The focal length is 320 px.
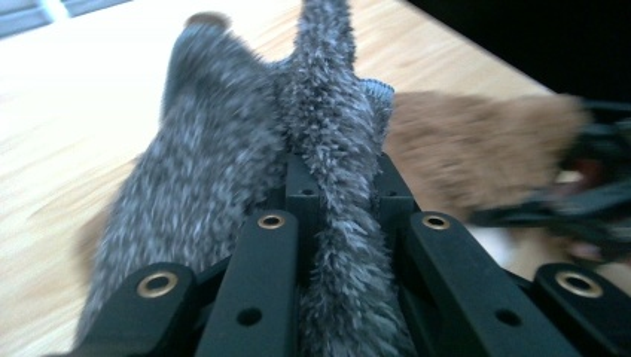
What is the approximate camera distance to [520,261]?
0.254m

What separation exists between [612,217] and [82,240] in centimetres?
32.5

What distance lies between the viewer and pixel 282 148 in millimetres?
109

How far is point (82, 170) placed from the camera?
253 mm

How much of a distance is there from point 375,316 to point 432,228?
0.077 feet

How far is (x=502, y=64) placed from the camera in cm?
39.9

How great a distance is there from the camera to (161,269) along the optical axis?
6.4 cm

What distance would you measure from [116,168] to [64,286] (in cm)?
9.2

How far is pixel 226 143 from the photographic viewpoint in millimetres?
115

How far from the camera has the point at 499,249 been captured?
0.258 m

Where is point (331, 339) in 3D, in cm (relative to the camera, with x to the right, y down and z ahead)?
(0.4, 3.7, 7.4)

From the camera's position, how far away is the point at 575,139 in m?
0.192

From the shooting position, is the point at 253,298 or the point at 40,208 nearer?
the point at 253,298

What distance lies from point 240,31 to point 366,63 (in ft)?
0.494

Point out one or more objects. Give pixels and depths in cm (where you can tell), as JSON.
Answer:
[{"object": "grey fabric", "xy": [222, 149], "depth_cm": 11.4}, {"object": "brown plush toy", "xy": [476, 142]}]

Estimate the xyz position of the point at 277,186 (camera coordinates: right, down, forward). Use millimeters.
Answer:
(-12, 2, 103)

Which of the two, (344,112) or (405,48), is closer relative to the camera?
(344,112)

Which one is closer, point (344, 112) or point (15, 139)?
point (344, 112)
